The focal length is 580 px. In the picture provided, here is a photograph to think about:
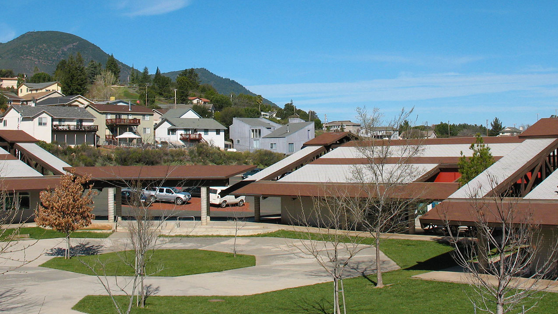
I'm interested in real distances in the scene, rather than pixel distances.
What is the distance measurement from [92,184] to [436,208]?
2202 cm

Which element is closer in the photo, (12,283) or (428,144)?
(12,283)

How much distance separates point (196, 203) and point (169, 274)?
26.0 m

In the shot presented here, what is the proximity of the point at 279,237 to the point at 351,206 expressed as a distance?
1260 cm

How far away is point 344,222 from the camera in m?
34.8

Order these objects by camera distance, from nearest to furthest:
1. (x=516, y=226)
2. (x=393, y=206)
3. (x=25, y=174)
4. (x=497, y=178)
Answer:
(x=516, y=226) → (x=497, y=178) → (x=393, y=206) → (x=25, y=174)

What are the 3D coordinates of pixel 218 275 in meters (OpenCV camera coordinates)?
(-2.53, 4.95, 24.35)

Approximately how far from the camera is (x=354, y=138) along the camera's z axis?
153ft

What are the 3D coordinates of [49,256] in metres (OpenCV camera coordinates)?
(-11.70, 5.04, 29.75)

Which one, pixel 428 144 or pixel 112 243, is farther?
pixel 428 144

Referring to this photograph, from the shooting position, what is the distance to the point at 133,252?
95.9ft

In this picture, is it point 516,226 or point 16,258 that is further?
point 16,258

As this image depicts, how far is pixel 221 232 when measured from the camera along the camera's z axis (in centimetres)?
3609

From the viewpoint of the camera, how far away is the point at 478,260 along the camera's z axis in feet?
47.2

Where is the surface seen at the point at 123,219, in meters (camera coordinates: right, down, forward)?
(-10.80, 4.33, 40.20)

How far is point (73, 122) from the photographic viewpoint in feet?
257

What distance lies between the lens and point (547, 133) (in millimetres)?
30205

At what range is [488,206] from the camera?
834 inches

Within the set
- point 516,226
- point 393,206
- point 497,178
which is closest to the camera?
point 516,226

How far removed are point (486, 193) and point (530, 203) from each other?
3446mm

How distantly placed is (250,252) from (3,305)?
1338 centimetres

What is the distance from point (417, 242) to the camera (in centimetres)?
3085

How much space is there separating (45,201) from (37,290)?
7.44 metres
